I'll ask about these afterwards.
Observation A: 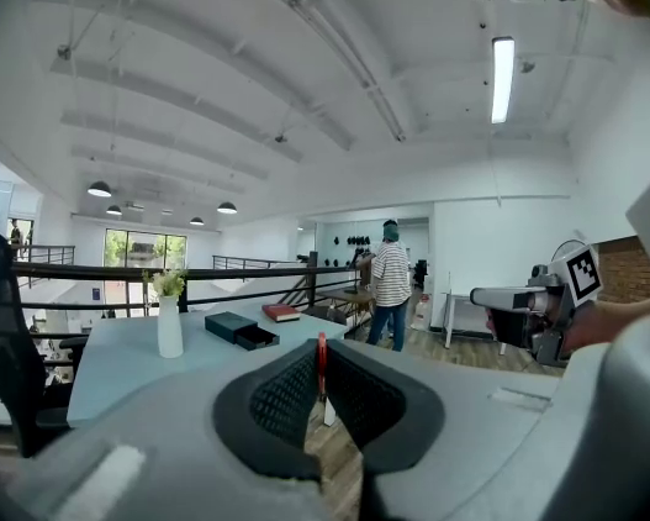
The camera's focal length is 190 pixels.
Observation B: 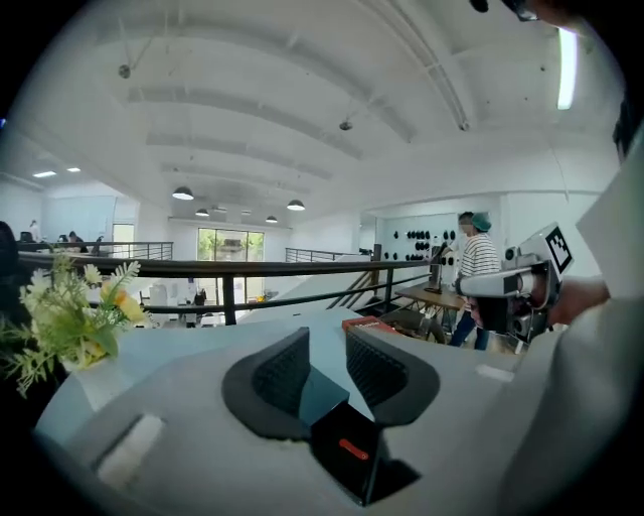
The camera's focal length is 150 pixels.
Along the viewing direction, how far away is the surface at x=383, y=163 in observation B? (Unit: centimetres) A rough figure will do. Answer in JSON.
{"result_cm": 345}
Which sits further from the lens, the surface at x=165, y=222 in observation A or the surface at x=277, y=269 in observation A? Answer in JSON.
{"result": "surface at x=165, y=222 in observation A"}
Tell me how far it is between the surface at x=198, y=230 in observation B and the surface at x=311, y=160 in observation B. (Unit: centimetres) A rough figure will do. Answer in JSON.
{"result_cm": 554}
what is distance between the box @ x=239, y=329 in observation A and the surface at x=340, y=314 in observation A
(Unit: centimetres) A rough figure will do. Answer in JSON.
{"result_cm": 107}
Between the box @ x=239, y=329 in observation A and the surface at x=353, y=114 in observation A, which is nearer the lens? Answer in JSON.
{"result": "box @ x=239, y=329 in observation A"}
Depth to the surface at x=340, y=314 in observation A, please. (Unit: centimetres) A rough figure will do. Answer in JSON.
{"result_cm": 168}
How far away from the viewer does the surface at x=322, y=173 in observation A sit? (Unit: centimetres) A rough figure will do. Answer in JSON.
{"result_cm": 435}
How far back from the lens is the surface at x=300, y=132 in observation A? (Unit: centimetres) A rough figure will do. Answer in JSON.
{"result_cm": 345}
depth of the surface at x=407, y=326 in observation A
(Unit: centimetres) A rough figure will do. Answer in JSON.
{"result_cm": 318}
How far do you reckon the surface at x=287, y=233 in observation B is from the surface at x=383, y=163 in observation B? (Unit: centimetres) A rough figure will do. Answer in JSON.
{"result_cm": 507}
